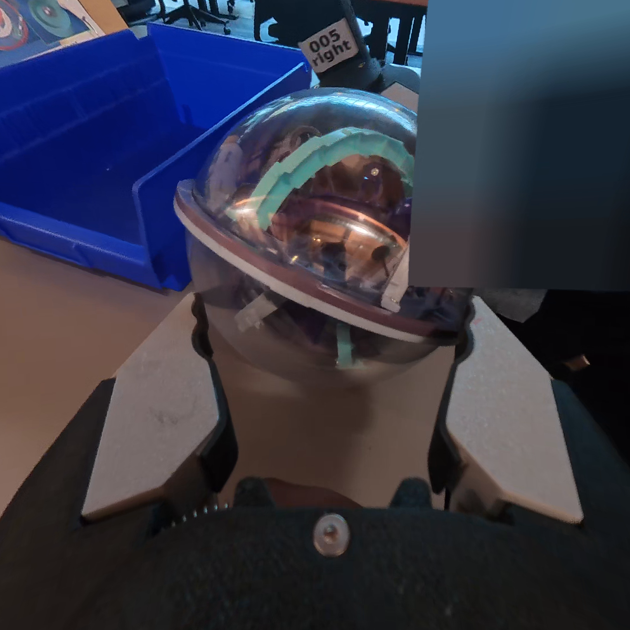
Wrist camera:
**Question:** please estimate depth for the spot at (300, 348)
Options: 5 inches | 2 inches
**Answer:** 5 inches

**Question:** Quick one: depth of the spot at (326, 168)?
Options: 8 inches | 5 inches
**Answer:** 5 inches

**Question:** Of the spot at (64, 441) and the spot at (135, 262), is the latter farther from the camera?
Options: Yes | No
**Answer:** Yes

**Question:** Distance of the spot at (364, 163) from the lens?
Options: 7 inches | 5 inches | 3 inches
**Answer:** 5 inches

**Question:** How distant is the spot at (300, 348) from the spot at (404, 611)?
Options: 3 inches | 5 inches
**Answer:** 3 inches

